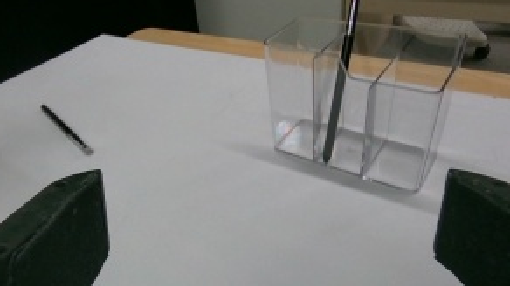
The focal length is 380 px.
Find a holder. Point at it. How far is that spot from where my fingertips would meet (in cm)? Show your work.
Where the fingertips would meet: pixel (266, 183), depth ≈ 11.2 cm
Holder: pixel (406, 60), depth ≈ 28.4 cm
Ahead = object depth − fingertip depth = 28.4 − 11.2 = 17.2 cm
Right of the fingertips ≈ 11.9 cm
Down from the fingertips ≈ -8.3 cm
Straight-line distance = √(ahead² + right² + down²) = √(17.2² + 11.9² + (-8.3)²) = 22.5 cm
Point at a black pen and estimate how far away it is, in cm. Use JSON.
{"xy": [346, 47], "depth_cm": 29.3}
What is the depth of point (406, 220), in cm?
26.3
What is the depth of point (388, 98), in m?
0.248
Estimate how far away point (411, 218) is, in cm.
26.3
